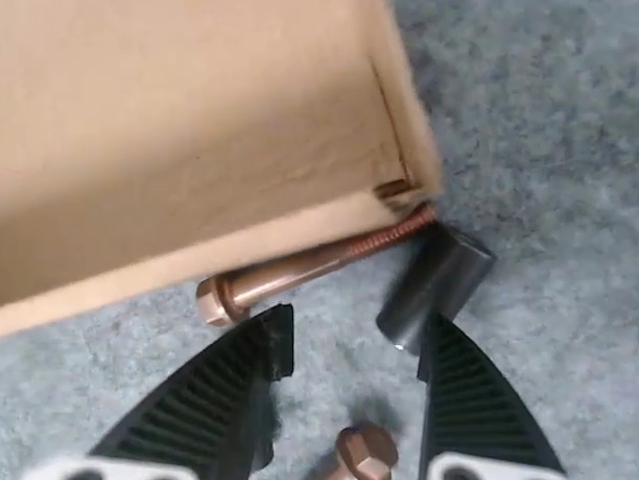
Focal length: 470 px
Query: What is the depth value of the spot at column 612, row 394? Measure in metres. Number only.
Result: 0.129
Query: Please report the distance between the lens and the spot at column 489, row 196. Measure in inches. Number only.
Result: 5.2
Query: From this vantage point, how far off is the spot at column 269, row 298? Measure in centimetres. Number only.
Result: 15.2
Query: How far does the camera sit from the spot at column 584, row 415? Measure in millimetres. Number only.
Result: 132
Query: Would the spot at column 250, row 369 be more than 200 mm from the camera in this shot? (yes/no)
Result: No
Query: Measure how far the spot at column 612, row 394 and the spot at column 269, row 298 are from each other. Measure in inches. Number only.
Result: 4.1
